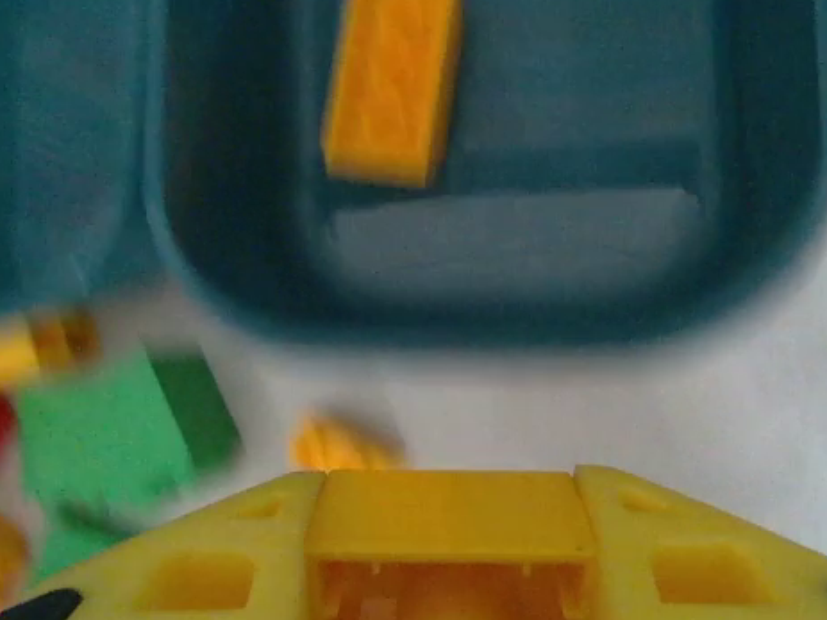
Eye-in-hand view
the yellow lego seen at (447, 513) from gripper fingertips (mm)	20
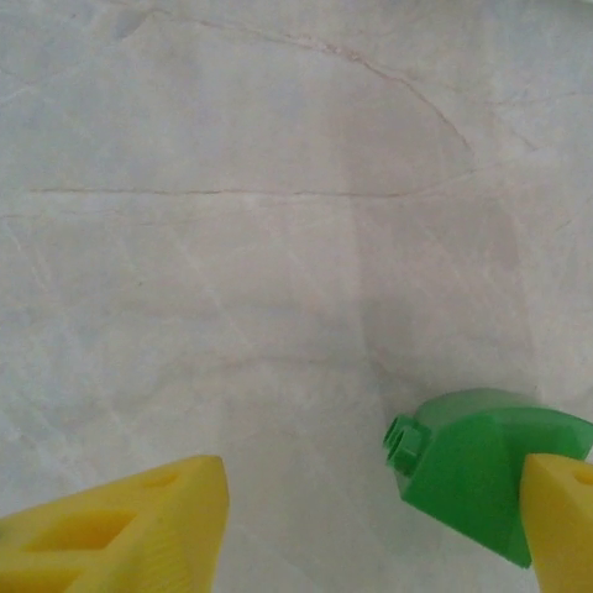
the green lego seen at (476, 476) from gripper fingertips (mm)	20
